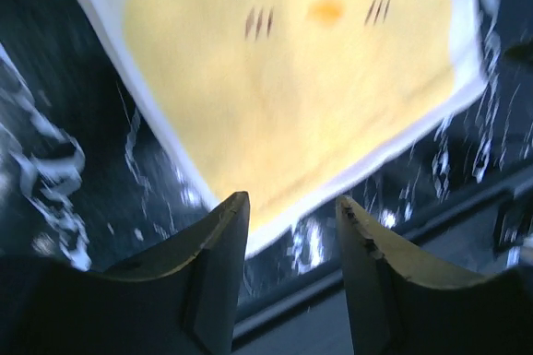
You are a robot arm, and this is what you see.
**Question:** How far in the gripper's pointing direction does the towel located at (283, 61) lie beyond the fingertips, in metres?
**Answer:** Around 0.091m to go.

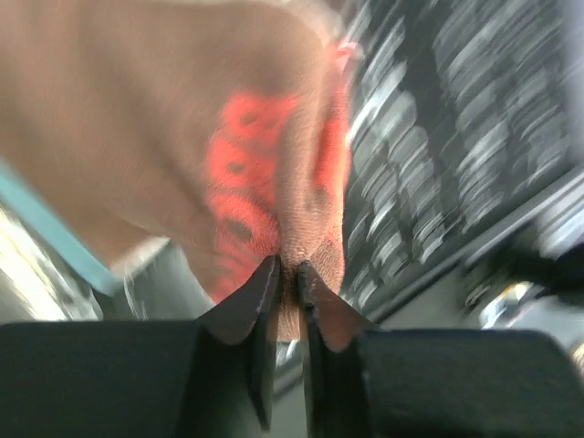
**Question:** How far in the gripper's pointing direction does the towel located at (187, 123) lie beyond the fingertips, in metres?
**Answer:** Around 0.083m to go.

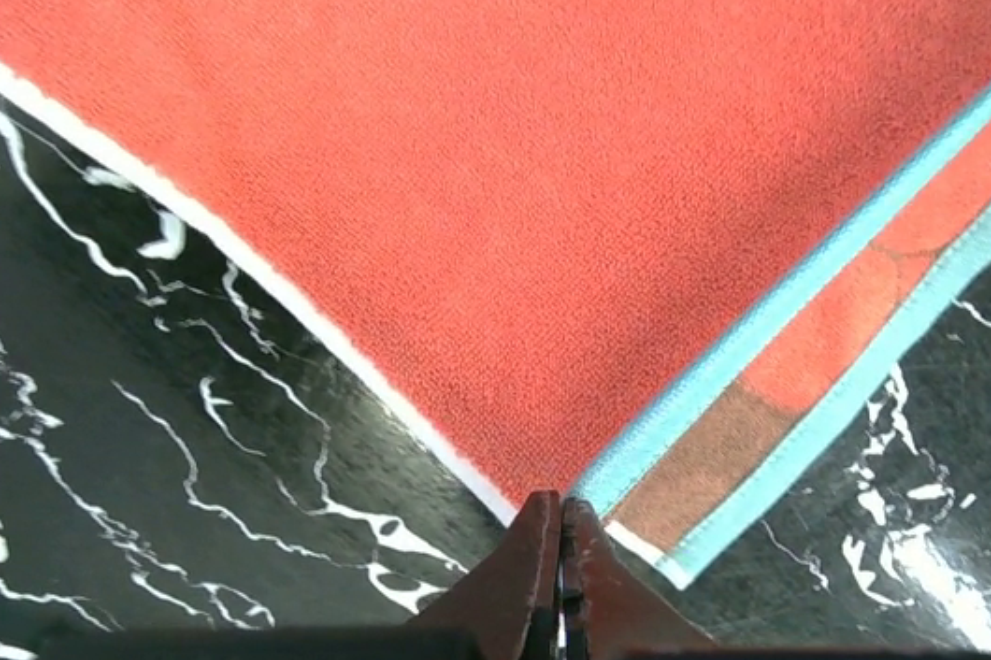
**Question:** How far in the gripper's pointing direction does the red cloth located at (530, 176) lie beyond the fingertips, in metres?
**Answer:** Around 0.097m to go.

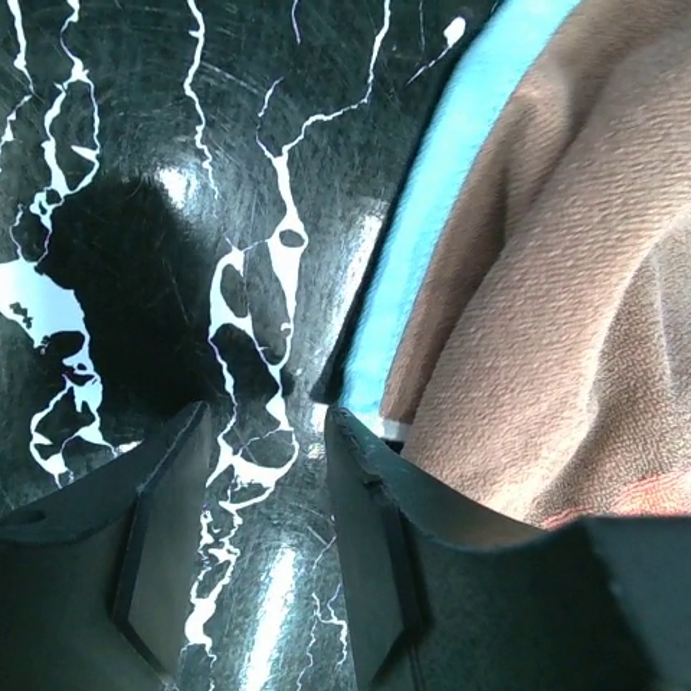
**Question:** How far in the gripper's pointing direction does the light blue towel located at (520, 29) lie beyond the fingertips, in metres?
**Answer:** Around 0.074m to go.

